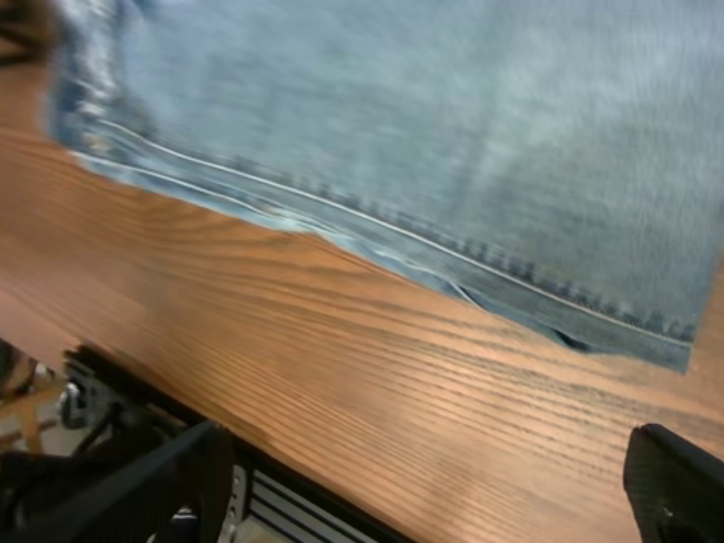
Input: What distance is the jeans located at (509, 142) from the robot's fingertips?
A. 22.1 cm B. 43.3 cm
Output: A
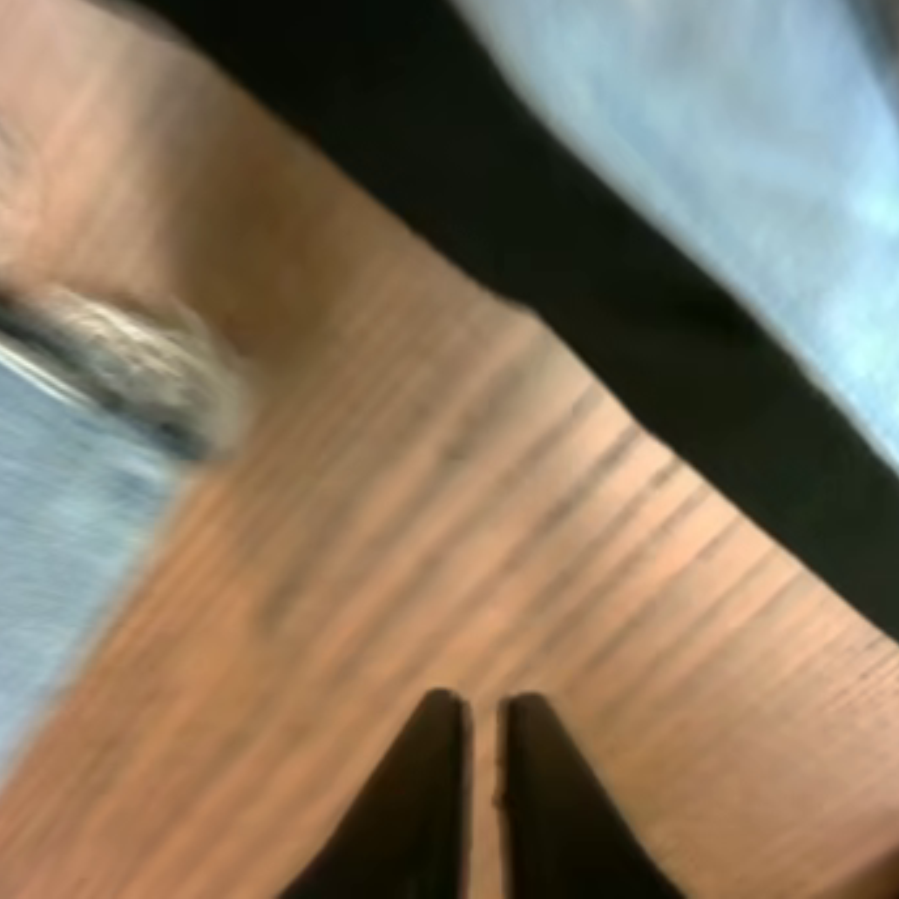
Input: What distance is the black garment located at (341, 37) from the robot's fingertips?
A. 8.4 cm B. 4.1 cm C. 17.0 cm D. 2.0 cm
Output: A
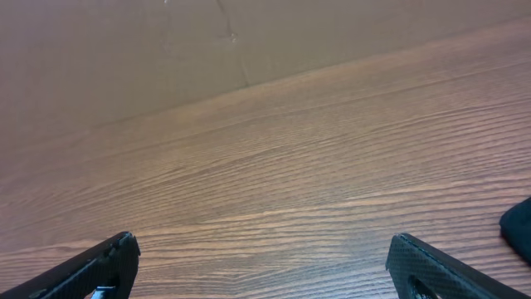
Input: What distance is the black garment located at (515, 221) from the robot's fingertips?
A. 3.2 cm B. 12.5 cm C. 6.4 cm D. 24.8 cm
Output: D
